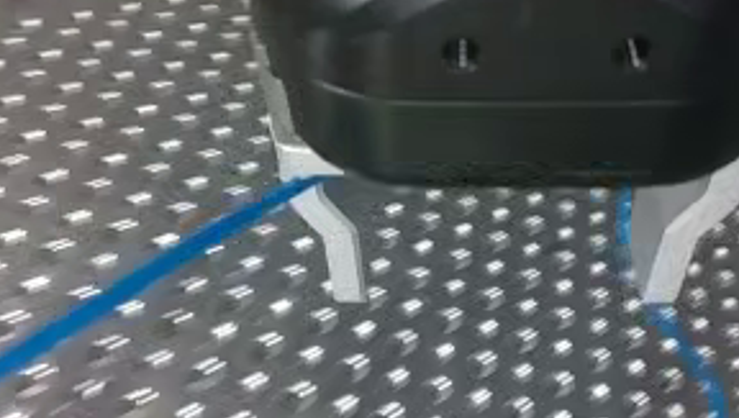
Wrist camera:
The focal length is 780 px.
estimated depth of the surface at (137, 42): 13.0 in.
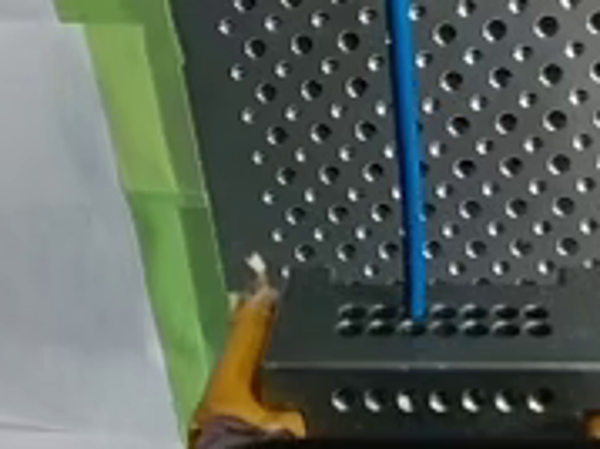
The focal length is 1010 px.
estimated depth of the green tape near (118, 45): 17.3 in.
